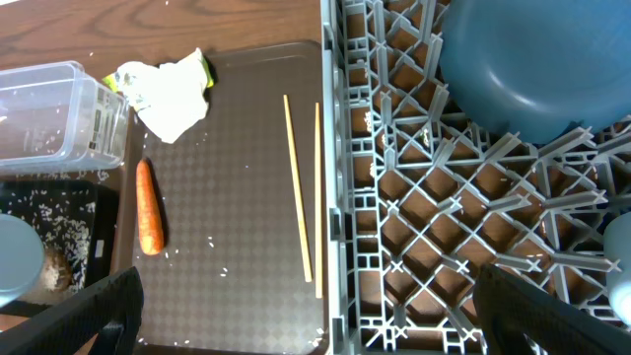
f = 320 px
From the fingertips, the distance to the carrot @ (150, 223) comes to 15.4 in.
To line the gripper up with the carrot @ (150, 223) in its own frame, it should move 8.5 in to the left and 6.3 in down.
